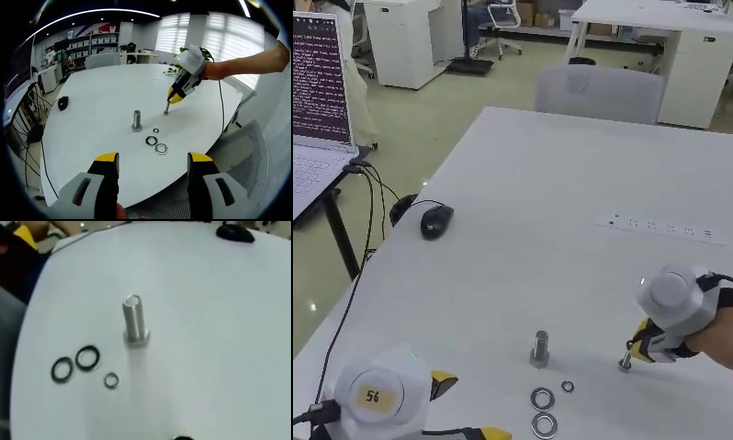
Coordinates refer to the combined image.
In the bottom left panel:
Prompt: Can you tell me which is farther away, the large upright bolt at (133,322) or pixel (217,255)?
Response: pixel (217,255)

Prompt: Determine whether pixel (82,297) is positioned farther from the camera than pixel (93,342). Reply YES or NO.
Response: YES

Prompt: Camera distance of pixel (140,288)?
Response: about 288mm

